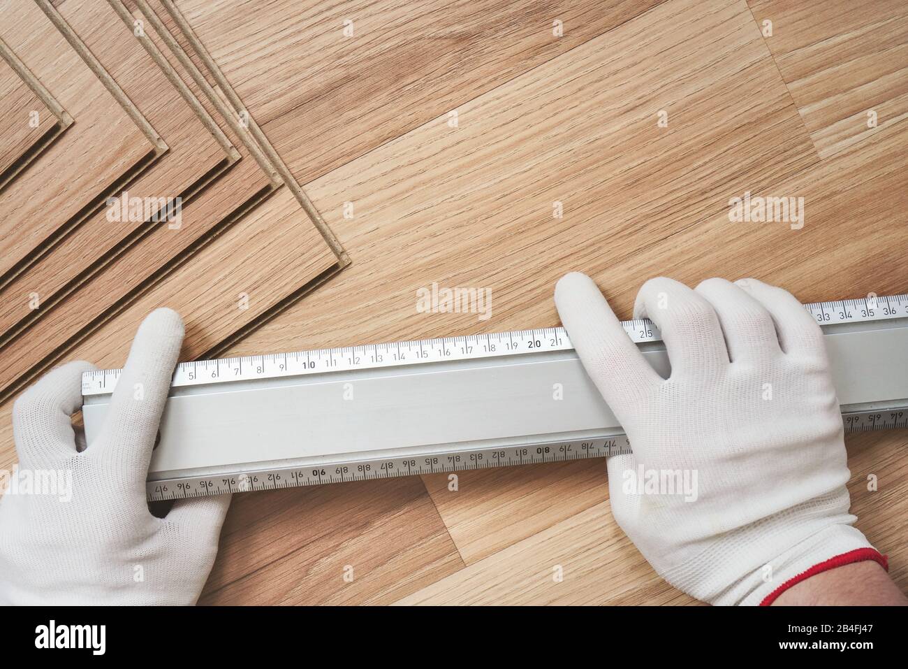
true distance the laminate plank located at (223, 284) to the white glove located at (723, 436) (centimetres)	22.7
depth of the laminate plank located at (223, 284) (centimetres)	32.3
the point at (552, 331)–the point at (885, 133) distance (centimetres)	18.2
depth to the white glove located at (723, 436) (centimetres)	29.4
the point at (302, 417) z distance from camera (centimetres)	30.9
